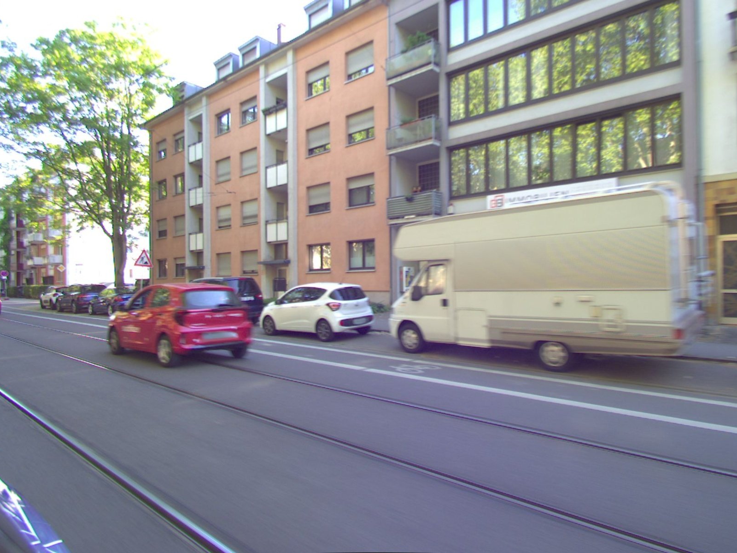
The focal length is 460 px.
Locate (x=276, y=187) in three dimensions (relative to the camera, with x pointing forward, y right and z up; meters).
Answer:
(24.59, -4.89, 4.61)

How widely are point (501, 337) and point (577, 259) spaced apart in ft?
6.38

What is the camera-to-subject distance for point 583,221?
23.9 ft

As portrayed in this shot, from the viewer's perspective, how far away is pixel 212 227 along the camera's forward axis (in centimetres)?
2949

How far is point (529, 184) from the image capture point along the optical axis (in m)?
15.5

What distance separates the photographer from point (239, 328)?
8064mm

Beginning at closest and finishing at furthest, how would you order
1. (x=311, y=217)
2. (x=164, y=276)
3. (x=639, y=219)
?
(x=639, y=219) < (x=311, y=217) < (x=164, y=276)

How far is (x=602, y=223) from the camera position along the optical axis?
7.09 metres

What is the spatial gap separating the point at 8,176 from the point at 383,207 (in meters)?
29.7

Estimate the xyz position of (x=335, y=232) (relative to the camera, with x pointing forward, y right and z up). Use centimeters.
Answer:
(2188, -158, 202)

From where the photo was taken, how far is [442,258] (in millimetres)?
9178

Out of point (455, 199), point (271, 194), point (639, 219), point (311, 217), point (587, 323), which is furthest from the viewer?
point (271, 194)

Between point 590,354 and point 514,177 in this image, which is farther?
point 514,177

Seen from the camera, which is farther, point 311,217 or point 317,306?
point 311,217

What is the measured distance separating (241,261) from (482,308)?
2122cm

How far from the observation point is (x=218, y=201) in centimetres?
2899

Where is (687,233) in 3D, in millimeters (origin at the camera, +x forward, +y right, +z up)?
(6436, 4551, 596)

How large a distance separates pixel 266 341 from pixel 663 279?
651 centimetres

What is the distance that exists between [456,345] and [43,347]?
10237 millimetres

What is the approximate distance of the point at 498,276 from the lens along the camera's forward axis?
27.8 ft

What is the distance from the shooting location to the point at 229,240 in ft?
92.1

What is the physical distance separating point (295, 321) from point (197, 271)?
62.2 ft
